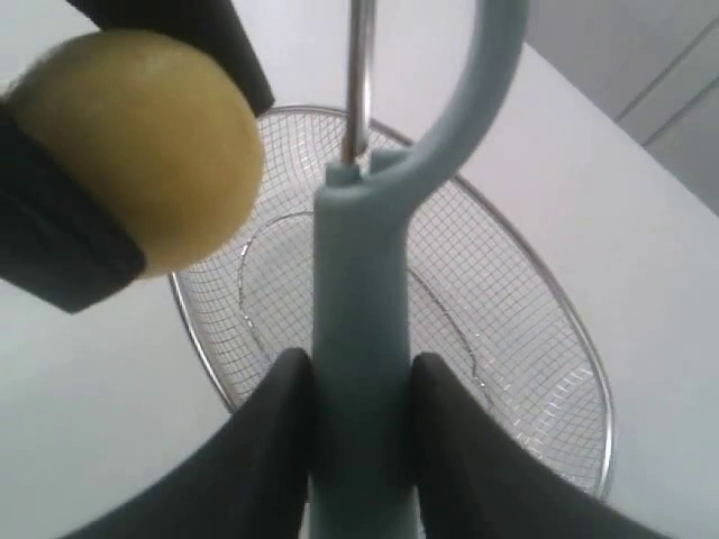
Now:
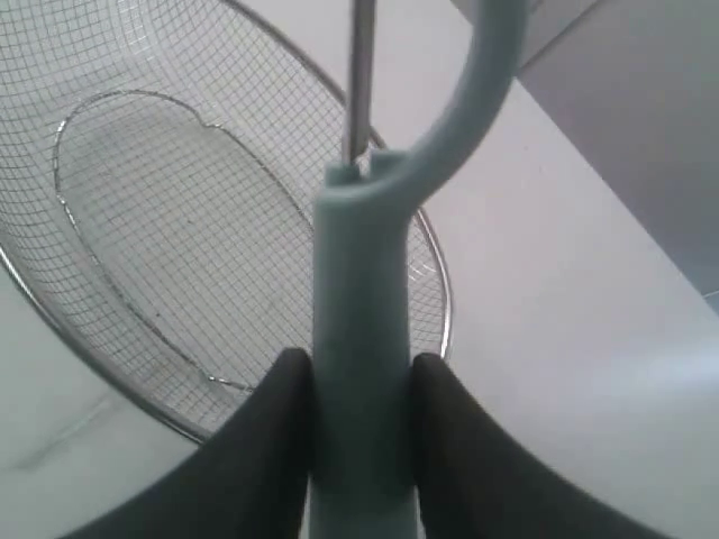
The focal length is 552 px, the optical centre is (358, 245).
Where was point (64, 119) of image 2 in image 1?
[246, 244]
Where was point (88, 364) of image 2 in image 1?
hidden
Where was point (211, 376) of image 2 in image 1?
hidden
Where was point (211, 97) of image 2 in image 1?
hidden
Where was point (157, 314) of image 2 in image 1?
hidden
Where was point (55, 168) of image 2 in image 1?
[240, 288]
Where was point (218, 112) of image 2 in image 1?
hidden
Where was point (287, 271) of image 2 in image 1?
hidden
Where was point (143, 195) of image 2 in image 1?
[309, 307]
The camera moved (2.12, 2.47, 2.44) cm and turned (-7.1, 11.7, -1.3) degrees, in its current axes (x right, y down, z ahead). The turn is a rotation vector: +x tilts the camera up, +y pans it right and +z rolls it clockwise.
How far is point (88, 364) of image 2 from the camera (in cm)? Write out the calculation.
Match in image 1: hidden, so can't triangulate
Depth ≈ 23.3 cm
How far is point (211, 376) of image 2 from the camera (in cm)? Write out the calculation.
Match in image 1: hidden, so can't triangulate
Depth ≈ 31.3 cm
